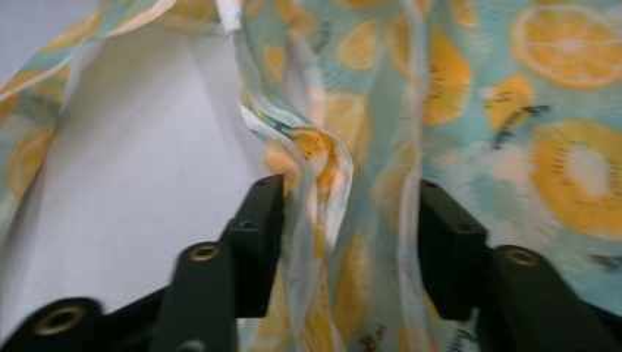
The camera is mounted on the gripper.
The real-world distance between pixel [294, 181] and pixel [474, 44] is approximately 11 cm.
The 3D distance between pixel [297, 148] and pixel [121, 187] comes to 9 cm.
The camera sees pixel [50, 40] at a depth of 18 cm.
